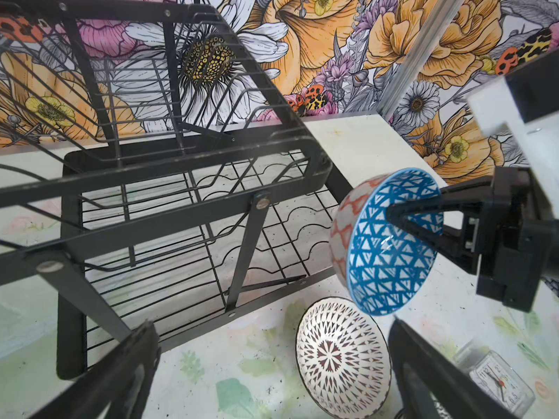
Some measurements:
### Which direction, left or right, would you tug the dish rack located at (193, 219) to get it farther from the middle of the image?
Left

### Which side of the small clock located at (495, 377) do I nudge, left or right, so it ends up closer to the middle of the image?
Right

